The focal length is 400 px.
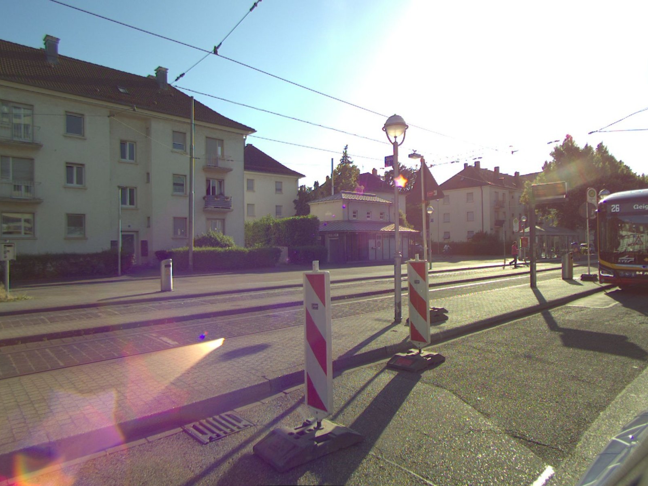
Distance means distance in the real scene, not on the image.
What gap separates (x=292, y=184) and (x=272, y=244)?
19374 millimetres

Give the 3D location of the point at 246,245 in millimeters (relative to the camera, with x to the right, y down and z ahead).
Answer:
(-5906, 156, 30249)

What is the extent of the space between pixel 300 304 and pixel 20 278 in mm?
15317

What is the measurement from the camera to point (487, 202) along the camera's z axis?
62.0 meters

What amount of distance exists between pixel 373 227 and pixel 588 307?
25.7 metres

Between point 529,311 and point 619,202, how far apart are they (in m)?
6.91

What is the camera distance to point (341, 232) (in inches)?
1320

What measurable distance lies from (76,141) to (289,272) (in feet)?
48.3

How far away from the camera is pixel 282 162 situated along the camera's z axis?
52.0 metres

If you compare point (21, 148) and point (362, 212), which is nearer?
point (21, 148)

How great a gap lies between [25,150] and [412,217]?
68.7m

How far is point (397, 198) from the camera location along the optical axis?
24.9ft

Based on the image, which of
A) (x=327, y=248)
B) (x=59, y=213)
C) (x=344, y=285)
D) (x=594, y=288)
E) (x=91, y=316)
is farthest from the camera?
(x=327, y=248)

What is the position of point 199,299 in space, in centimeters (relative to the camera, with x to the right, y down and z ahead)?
(-372, 163, 1179)

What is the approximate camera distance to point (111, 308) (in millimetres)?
10379

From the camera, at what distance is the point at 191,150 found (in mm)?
23240

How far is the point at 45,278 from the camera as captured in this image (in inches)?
722

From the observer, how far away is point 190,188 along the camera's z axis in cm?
2789

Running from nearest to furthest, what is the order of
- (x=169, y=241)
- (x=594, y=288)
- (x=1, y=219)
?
(x=594, y=288) < (x=1, y=219) < (x=169, y=241)

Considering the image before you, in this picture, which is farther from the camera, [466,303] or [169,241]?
[169,241]

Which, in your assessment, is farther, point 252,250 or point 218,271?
point 252,250

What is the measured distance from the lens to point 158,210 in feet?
86.2

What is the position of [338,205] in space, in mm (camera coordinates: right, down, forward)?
(1271, -3243, 35951)
